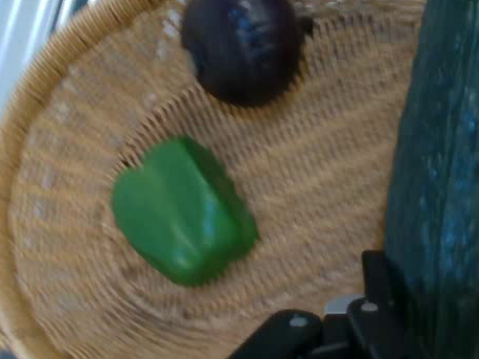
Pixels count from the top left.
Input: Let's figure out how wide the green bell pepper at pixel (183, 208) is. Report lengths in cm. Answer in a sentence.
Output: The green bell pepper at pixel (183, 208) is roughly 7.2 centimeters across.
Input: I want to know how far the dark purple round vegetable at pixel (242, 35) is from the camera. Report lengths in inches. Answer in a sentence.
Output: The camera sees the dark purple round vegetable at pixel (242, 35) at a depth of 14.0 inches.
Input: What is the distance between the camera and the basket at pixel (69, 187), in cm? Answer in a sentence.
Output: The camera sees the basket at pixel (69, 187) at a depth of 43.7 centimeters.
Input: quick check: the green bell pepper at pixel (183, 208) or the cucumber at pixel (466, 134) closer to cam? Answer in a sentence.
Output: Of the green bell pepper at pixel (183, 208) and the cucumber at pixel (466, 134), the camera is closer to the cucumber.
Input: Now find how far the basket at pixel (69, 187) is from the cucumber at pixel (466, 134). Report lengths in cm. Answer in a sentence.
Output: The distance of the cucumber at pixel (466, 134) from the basket at pixel (69, 187) is about 34.9 centimeters.
